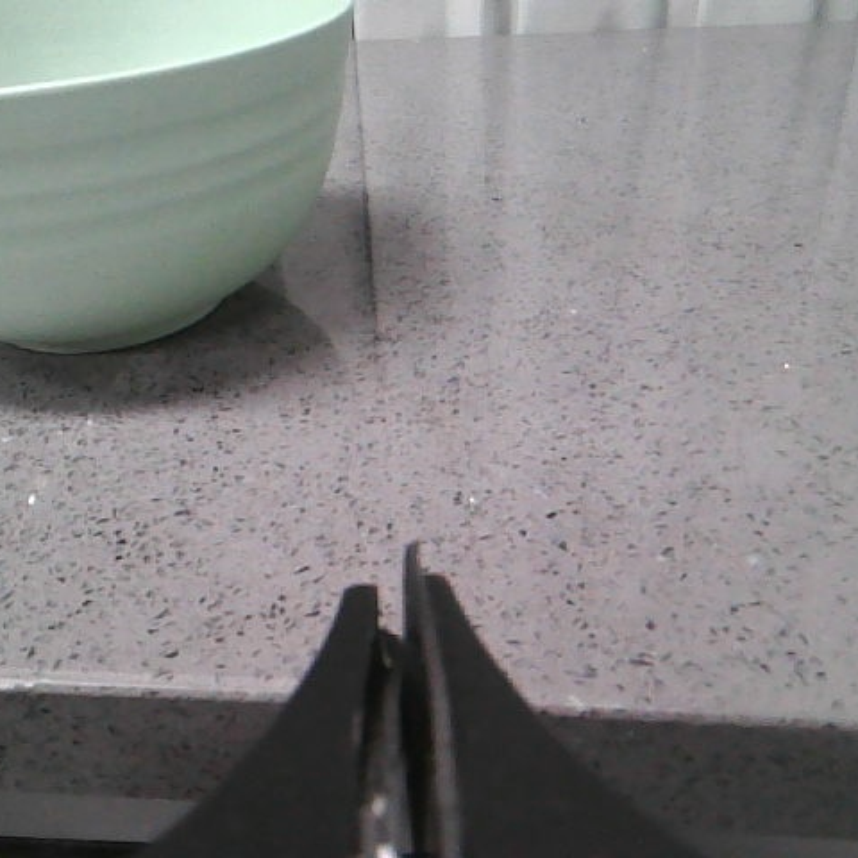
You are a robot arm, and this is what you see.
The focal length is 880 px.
To center on the bowl @ <67, 197>, the arm must translate left.
Along the gripper's pointing direction, the bowl @ <67, 197> lies ahead of the fingertips by 4.9 inches.
Seen from the wrist camera, the bowl @ <67, 197> sits off the gripper axis vertically, at 1.7 inches up.
